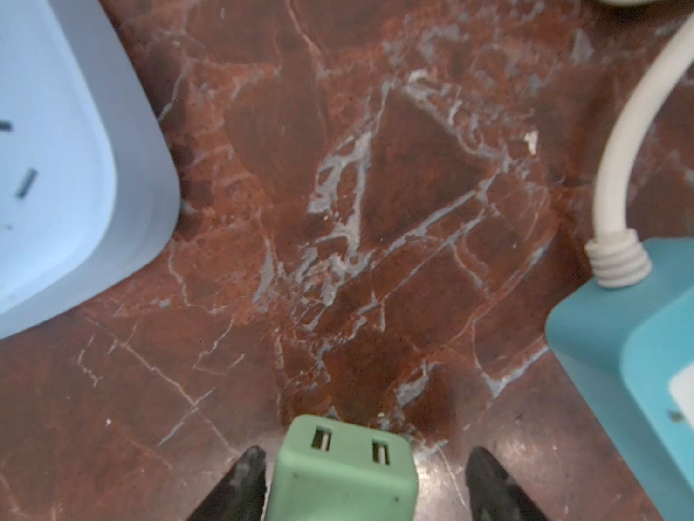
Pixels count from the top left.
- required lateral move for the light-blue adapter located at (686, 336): right
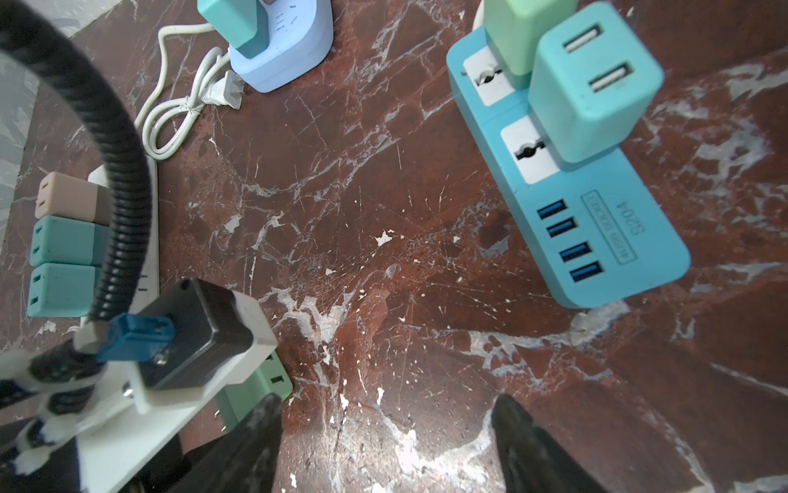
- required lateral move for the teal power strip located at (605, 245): right
